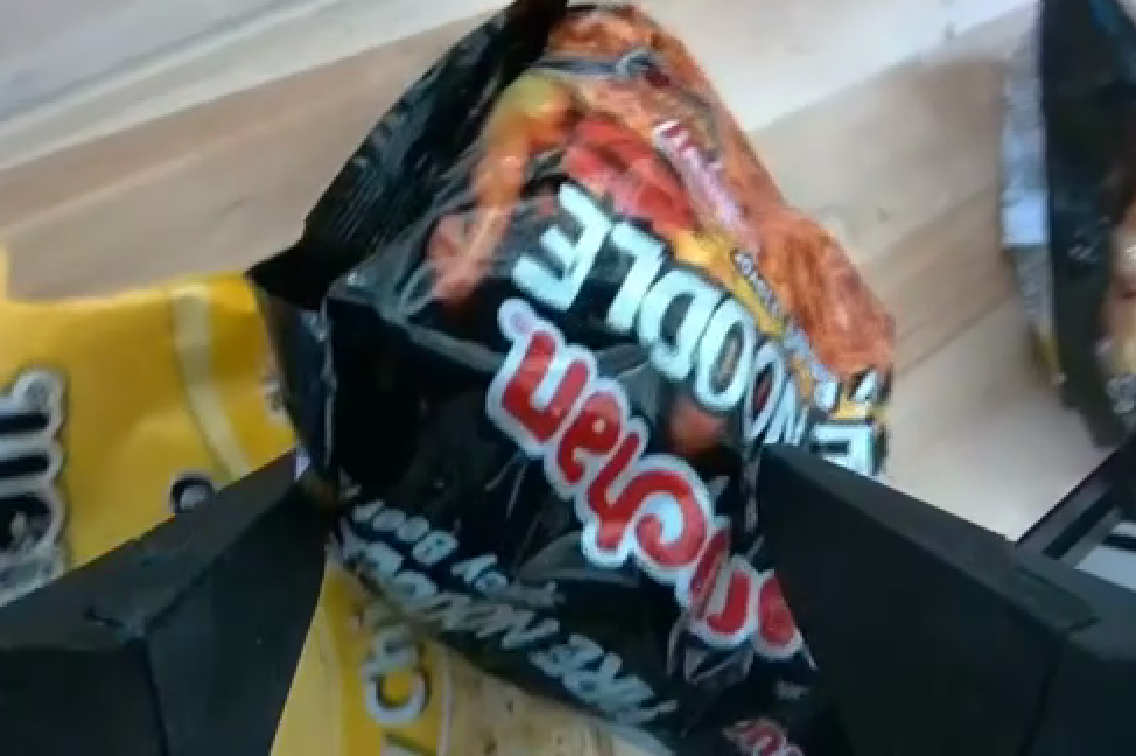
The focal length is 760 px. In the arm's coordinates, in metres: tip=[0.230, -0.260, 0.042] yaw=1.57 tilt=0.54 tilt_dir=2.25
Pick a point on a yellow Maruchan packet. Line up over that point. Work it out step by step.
Yellow Maruchan packet: at (159, 437)
Where the gripper would land: (549, 474)
Error right in the picture ≈ -0.051 m
Error up in the picture ≈ 0.005 m
Picture right, in the arm's axes = (cos(yaw), sin(yaw)) = (cos(1.57), sin(1.57)) = (0.001, 1.000)
Picture up, in the arm's axes = (-sin(yaw), cos(yaw)) = (-1.000, 0.001)
Move = error right * picture right + error up * picture up = -0.051 * (0.001, 1.000) + 0.005 * (-1.000, 0.001) = (-0.005, -0.051) m
New position = tip + move = (0.230, -0.260) + (-0.005, -0.051) = (0.225, -0.311) m
Length of the move = sqrt((-0.005)^2 + (-0.051)^2) = 0.051 m
Lined up before the move (within 0.02 m)? 0.051 >= 0.02, so no
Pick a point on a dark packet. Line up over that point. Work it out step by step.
Dark packet: at (570, 320)
Where the gripper would land: (549, 474)
Error right in the picture ≈ -0.010 m (measured parallel to the ground, though from here the point appears right of the landing spot)
Error up in the picture ≈ 0.022 m
Picture right, in the arm's axes = (cos(yaw), sin(yaw)) = (cos(1.57), sin(1.57)) = (0.001, 1.000)
Picture up, in the arm's axes = (-sin(yaw), cos(yaw)) = (-1.000, 0.001)
Move = error right * picture right + error up * picture up = -0.010 * (0.001, 1.000) + 0.022 * (-1.000, 0.001) = (-0.022, -0.010) m
New position = tip + move = (0.230, -0.260) + (-0.022, -0.010) = (0.208, -0.270) m
Length of the move = sqrt((-0.022)^2 + (-0.010)^2) = 0.024 m
Lined up before the move (within 0.02 m)? 0.024 >= 0.02, so no
